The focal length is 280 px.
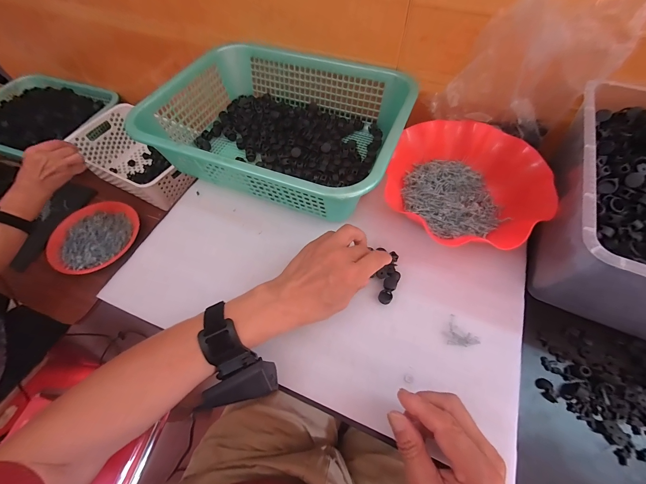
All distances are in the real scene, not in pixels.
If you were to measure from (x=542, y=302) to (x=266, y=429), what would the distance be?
0.416m

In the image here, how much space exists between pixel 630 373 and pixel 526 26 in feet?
1.362

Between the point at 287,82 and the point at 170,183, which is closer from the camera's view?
the point at 287,82

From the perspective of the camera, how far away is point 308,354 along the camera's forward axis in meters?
0.328

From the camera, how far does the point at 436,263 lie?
389 mm

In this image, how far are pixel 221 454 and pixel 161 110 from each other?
53.2 centimetres

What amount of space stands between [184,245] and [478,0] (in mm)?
514

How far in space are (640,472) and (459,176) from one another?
1.253 ft

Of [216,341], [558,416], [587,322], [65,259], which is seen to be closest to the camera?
[216,341]

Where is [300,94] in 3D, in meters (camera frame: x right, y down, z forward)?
(-0.045, -0.292, 0.558)

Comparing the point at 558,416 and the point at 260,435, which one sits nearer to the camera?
the point at 558,416

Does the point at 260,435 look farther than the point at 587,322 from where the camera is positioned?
Yes

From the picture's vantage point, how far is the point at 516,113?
0.396 m

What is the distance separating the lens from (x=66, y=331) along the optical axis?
2.677 ft

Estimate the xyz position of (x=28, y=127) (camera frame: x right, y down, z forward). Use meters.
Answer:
(-0.842, -0.328, 0.809)

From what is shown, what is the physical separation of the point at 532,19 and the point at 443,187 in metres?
0.211

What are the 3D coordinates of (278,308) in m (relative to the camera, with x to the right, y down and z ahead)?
(-0.046, 0.068, 0.291)

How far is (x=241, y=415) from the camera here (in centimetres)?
42.4

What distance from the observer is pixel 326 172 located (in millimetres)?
458

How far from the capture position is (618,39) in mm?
335

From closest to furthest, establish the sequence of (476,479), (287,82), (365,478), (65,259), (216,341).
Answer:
(476,479) → (216,341) → (365,478) → (287,82) → (65,259)

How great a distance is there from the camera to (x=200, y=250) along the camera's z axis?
422mm

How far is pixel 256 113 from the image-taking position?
54.9 centimetres
